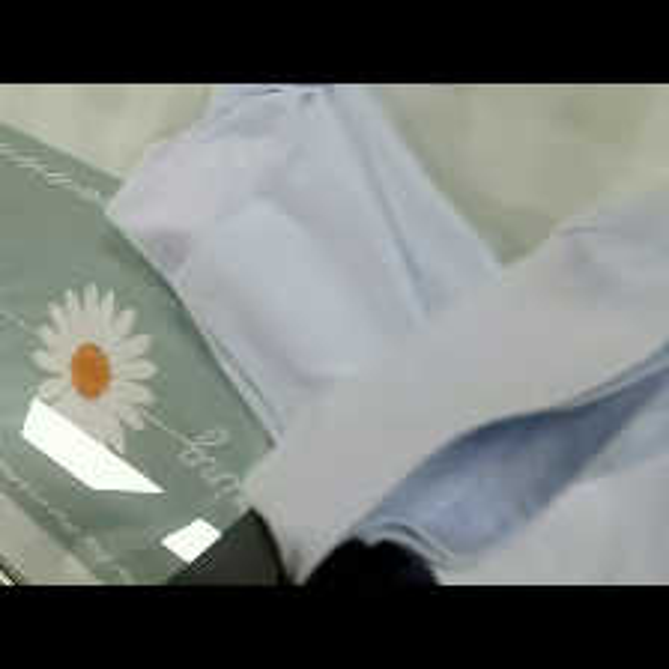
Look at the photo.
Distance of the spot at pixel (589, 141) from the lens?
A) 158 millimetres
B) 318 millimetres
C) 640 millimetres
B
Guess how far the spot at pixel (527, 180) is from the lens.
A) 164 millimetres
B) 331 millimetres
B
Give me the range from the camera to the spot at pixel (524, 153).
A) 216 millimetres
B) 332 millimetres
B
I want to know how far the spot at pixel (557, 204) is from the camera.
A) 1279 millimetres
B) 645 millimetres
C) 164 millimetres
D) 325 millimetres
D
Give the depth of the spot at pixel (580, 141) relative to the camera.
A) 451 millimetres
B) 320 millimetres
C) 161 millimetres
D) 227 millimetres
B
